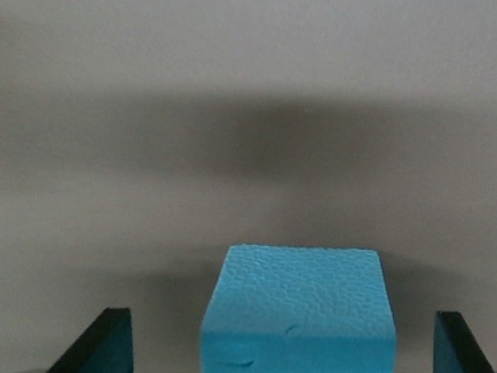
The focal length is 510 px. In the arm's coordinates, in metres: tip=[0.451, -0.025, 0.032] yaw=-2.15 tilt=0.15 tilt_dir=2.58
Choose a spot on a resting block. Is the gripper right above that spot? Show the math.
Resting block: at (296, 327)
Going straight down, the gripper lands at: (285, 322)
Offset right in the image ≈ 0.004 m
Offset up in the image ≈ 0.006 m
Image right, in the arm's axes = (cos(yaw), sin(yaw)) = (cos(-2.15), sin(-2.15)) = (-0.547, -0.837)
Image up, in the arm's axes = (-sin(yaw), cos(yaw)) = (0.837, -0.547)
Move = offset right · image right + offset up · image up = 0.004 · (-0.547, -0.837) + 0.006 · (0.837, -0.547) = (0.003, -0.007) m
Goal = tip + move = (0.451, -0.025) + (0.003, -0.007) = (0.454, -0.032) m
Length of the move = √(0.003² + (-0.007)²) = 0.008 m
Lined up (within 0.02 m)? 0.008 < 0.02, so yes
